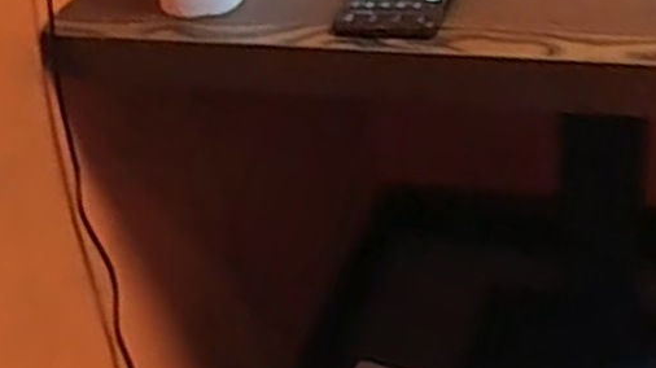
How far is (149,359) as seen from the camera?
2.925 feet

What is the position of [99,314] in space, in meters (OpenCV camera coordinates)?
(-0.191, 0.108, 0.828)

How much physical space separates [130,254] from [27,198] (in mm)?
131

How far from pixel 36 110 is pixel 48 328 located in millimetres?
189

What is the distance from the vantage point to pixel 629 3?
62.5 centimetres

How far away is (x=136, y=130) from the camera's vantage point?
80.1cm

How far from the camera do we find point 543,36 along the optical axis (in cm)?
60.7

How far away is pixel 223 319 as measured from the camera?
972 millimetres

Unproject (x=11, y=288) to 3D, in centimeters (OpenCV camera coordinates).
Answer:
(-23.9, 7.8, 74.7)

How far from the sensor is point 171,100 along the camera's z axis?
821mm

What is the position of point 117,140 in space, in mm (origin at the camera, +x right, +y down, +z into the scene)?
(-170, -36, 788)

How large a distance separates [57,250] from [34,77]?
0.495ft

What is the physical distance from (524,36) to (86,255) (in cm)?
40.4

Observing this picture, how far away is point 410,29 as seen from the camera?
2.069ft

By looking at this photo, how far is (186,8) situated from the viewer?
0.676m

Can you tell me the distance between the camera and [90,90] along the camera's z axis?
744 millimetres
